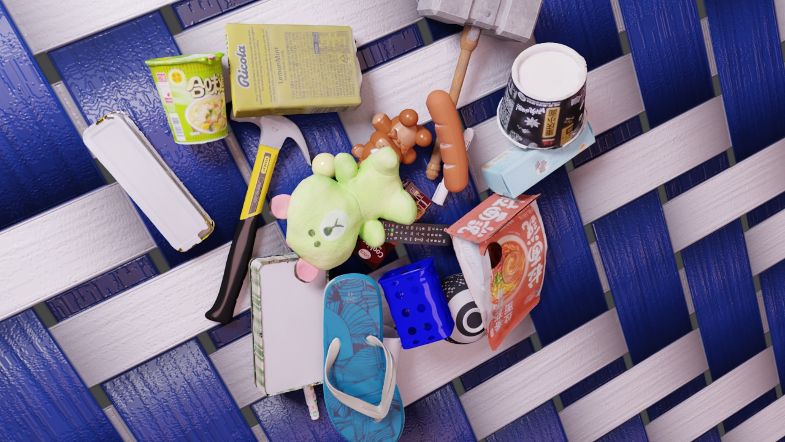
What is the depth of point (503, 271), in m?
0.88
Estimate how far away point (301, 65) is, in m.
0.76
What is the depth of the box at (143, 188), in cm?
77.7
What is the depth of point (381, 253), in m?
0.87
